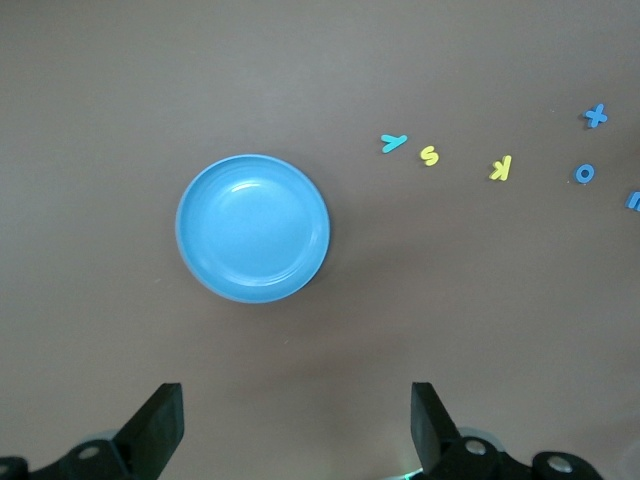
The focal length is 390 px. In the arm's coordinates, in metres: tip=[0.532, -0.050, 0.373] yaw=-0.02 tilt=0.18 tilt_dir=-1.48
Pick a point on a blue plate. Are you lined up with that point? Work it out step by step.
Blue plate: at (252, 220)
Where the gripper would land: (309, 217)
Gap right in the picture ≈ -0.076 m
Gap up in the picture ≈ -0.003 m
Picture right, in the arm's axes = (cos(yaw), sin(yaw)) = (cos(-0.02), sin(-0.02)) = (1.000, -0.020)
Picture up, in the arm's axes = (-sin(yaw), cos(yaw)) = (0.020, 1.000)
Move = gap right × picture right + gap up × picture up = -0.076 × (1.000, -0.020) + (-0.003) × (0.020, 1.000) = (-0.076, -0.001) m
Target = tip + move = (0.532, -0.050) + (-0.076, -0.001) = (0.456, -0.051) m
Length of the move = √((-0.076)² + (-0.001)²) = 0.076 m
Lined up (within 0.02 m)? 0.076 ≥ 0.02, so no
